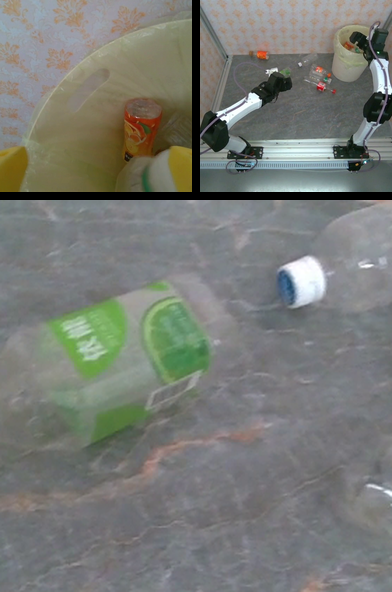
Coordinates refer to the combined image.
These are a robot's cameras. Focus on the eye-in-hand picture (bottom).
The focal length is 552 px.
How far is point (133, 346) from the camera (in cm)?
27.1
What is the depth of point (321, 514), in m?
0.326
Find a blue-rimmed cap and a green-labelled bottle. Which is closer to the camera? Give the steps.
Blue-rimmed cap: at (304, 281), depth ≈ 36.5 cm
Green-labelled bottle: at (90, 373), depth ≈ 25.9 cm
Comparison: 25.9 < 36.5
Answer: green-labelled bottle
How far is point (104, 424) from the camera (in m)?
0.280
